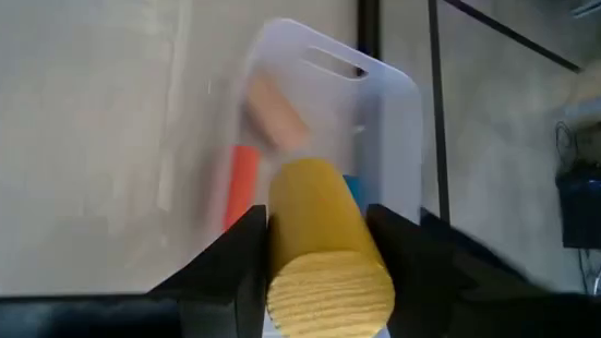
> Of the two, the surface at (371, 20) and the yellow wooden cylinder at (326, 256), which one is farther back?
the surface at (371, 20)
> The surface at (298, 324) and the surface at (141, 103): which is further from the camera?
the surface at (141, 103)
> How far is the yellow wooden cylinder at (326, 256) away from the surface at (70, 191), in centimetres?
21.1cm
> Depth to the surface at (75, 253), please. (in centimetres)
21.5cm
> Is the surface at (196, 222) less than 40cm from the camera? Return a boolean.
true
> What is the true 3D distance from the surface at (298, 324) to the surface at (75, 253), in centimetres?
19.6cm
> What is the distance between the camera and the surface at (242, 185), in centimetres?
25.2cm
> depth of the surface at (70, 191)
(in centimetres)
21.9cm
